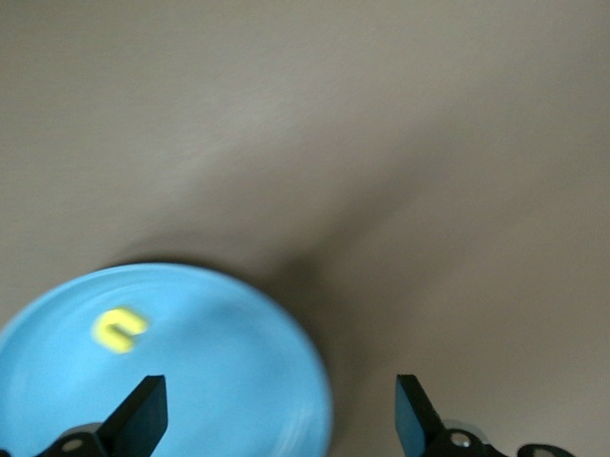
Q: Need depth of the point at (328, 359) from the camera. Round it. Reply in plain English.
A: I'd estimate 10 inches.
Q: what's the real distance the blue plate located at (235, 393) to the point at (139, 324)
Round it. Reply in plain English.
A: Best guess: 3 inches.
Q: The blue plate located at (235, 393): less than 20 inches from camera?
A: yes
